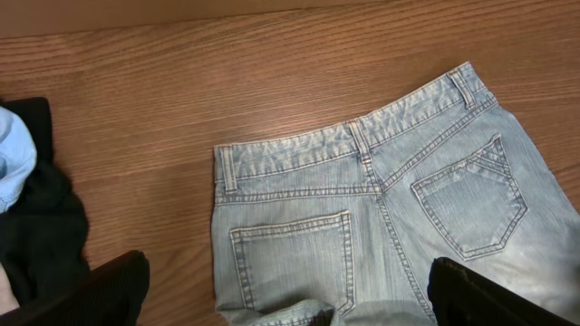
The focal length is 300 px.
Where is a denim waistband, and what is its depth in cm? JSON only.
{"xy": [250, 159], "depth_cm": 33.6}
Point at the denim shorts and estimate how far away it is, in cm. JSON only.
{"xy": [418, 184], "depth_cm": 36.2}
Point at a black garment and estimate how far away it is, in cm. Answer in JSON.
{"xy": [43, 222], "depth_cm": 27.9}
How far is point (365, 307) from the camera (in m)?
0.338
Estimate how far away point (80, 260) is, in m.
0.294
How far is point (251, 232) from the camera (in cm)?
32.8
